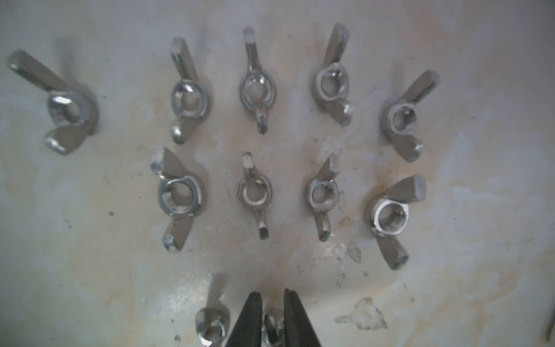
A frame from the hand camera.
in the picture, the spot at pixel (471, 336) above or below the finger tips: below
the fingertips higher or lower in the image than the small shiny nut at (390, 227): lower
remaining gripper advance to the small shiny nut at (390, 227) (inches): 0.5
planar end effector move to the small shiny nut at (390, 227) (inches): right 2.0; up 1.1
